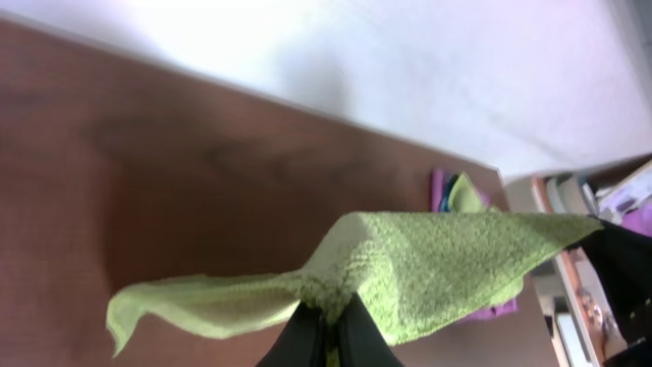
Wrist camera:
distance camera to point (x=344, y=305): 7.9 cm
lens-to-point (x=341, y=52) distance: 44.9 cm
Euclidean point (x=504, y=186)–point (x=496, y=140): 45.3 cm
